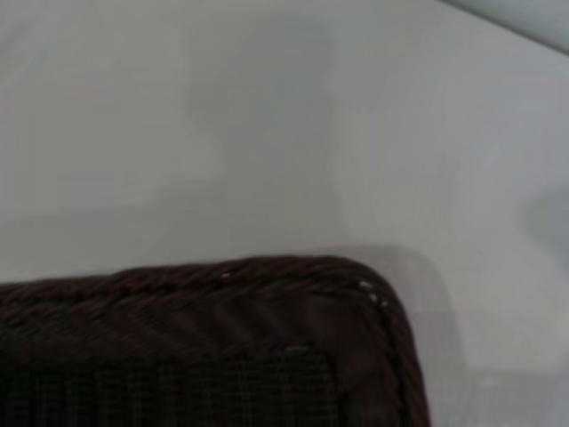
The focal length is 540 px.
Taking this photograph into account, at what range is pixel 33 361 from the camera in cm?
32.4

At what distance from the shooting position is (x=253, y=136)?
0.358m

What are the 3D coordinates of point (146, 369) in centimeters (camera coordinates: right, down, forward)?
(-8.6, 9.2, 32.3)

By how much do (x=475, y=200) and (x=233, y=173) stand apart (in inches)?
6.00

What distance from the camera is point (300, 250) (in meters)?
0.333

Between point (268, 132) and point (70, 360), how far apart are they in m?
0.186

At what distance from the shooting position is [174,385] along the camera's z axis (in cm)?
31.8

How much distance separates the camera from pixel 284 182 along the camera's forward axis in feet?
1.137

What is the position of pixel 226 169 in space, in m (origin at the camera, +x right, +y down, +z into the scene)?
(-0.042, -0.030, 0.355)

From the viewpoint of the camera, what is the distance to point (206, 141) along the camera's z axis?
362 millimetres

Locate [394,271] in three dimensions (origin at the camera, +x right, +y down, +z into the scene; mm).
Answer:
(62, 34, 322)

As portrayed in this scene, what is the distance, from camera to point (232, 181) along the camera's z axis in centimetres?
35.2

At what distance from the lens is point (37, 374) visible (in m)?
0.326

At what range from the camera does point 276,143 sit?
0.355 metres

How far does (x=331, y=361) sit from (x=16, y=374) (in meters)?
0.189
